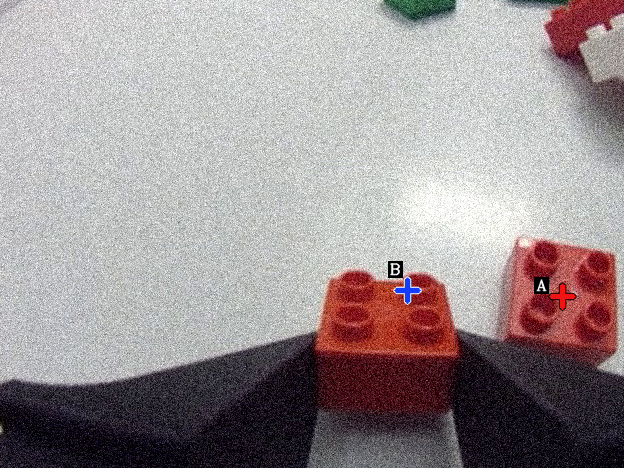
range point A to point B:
4.3 cm.
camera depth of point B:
10.8 cm.
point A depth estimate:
10.4 cm.
